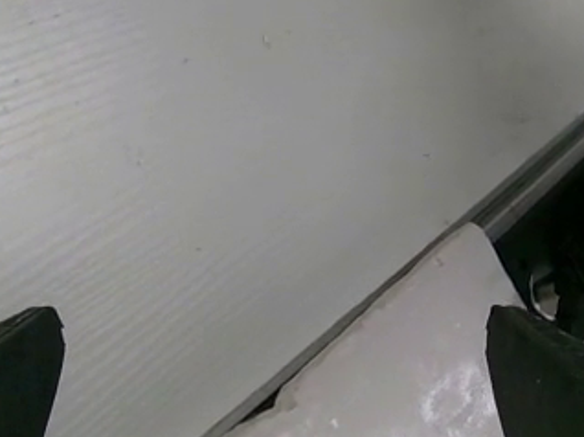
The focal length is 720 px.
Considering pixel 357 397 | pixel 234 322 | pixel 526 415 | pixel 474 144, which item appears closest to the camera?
pixel 526 415

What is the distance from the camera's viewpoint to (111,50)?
0.267 m

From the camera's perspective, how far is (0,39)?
24.4 centimetres

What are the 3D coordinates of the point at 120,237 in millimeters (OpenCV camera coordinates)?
(-60, 7, 251)

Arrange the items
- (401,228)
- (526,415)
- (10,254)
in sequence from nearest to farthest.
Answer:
(526,415)
(10,254)
(401,228)

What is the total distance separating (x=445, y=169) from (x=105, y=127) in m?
0.173

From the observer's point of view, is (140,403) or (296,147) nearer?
(140,403)

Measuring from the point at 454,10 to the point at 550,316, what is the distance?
0.171 m

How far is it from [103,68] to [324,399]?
0.493ft

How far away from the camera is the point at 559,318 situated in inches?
14.58

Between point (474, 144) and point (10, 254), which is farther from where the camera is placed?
point (474, 144)

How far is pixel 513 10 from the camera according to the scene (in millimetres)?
424

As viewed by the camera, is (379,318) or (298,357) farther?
(379,318)

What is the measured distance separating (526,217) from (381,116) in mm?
102

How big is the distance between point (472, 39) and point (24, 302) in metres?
0.278

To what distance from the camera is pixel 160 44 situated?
0.280m

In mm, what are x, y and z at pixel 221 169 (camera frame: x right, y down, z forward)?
(-27, -19, 281)

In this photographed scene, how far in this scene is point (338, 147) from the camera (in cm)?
31.9

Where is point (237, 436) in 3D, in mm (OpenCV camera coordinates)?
(-19, 78, 256)

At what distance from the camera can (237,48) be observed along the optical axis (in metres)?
0.301

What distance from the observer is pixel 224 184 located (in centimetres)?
28.1

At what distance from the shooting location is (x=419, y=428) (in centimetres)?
30.4

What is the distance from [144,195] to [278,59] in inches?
3.65
